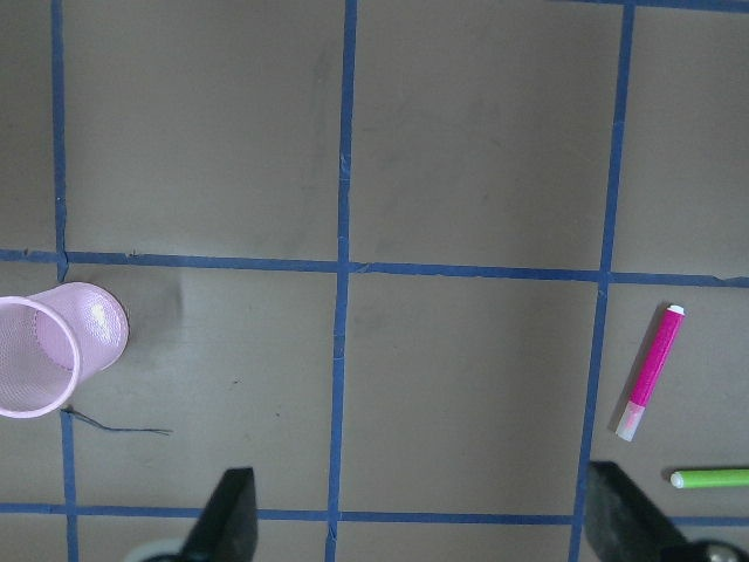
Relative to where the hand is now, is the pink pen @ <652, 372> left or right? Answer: right
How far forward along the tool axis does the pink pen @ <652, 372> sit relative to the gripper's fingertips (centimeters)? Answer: 33.6
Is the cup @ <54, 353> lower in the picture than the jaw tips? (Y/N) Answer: N
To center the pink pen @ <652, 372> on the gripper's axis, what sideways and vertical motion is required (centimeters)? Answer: 24.2 to the right; 5.8 down
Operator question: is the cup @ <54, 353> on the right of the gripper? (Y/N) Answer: N
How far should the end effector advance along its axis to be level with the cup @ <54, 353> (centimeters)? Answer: 31.6
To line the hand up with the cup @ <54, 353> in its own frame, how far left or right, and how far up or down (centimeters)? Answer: 29.8 to the left; 3.4 down
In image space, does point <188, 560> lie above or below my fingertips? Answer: below
